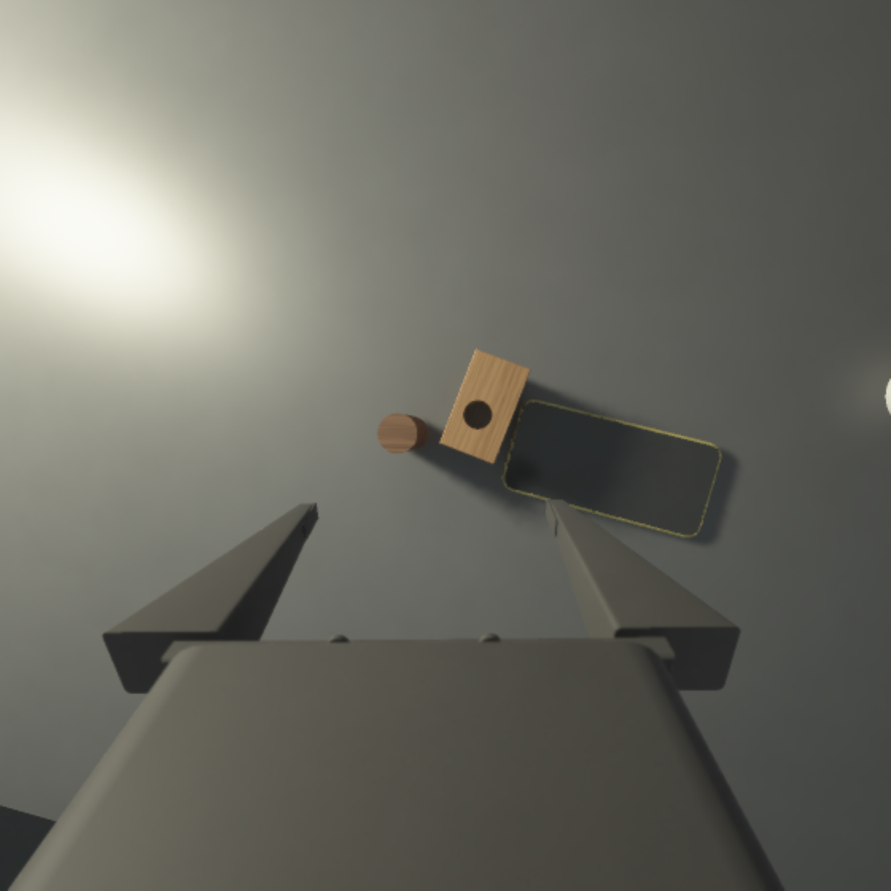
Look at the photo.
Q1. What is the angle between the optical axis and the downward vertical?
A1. 7 deg

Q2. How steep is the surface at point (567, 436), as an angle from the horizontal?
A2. 0 deg

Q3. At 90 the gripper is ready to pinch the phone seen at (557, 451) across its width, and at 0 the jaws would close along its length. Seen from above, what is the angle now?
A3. 16 deg

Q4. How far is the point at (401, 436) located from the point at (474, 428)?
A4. 5.6 cm

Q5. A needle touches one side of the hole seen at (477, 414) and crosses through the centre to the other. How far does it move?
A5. 2.0 cm

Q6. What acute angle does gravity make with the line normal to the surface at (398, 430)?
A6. 0 deg

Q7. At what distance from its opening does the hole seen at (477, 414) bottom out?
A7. 2.5 cm

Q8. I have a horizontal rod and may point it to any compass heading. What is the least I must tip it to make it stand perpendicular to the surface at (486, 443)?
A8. 90 deg

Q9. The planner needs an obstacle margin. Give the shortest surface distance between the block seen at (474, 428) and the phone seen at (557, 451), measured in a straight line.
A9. 0.5 cm

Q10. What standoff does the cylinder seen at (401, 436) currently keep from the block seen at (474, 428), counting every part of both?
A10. 1.6 cm

